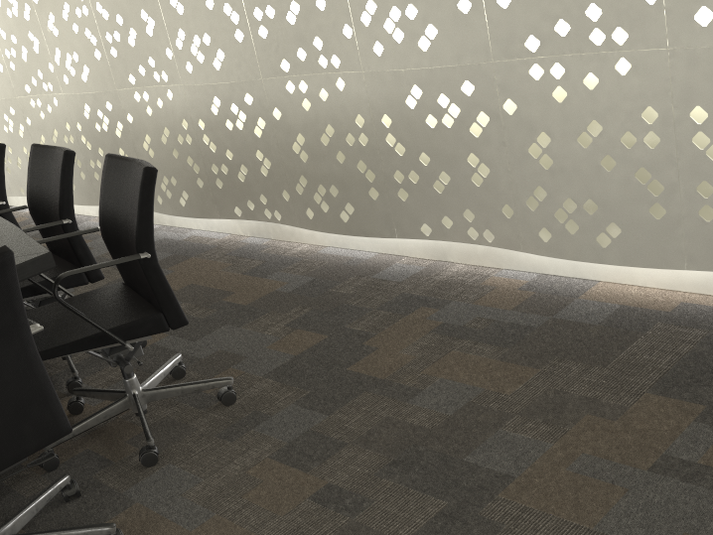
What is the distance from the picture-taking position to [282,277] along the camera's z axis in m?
3.61

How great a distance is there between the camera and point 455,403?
2344 millimetres

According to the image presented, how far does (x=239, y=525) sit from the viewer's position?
6.68 feet

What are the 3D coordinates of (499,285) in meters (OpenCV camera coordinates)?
(0.50, 0.06, 3.04)

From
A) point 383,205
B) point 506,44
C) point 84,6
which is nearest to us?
point 506,44

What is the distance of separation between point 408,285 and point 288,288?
518 mm

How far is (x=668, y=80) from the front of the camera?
2.39 m

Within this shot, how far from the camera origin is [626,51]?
246cm

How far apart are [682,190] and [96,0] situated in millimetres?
3029

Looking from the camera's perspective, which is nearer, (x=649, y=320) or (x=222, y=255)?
(x=649, y=320)

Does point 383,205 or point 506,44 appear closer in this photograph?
point 506,44

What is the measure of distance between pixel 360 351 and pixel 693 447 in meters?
1.13

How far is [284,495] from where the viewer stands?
2108 mm

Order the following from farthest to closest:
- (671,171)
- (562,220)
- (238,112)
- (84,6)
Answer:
(84,6) → (238,112) → (562,220) → (671,171)

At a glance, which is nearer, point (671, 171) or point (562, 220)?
point (671, 171)

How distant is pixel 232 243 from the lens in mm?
4224

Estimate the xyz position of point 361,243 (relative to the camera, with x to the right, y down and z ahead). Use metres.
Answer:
(0.02, -0.10, 3.70)

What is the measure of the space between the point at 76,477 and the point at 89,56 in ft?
9.03

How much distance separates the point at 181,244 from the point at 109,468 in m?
2.08

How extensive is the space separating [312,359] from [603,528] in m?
1.25

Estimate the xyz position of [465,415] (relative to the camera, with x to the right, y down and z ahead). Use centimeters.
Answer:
(28, 38, 227)

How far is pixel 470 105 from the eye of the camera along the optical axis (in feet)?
9.53

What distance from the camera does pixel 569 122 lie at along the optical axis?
8.77ft
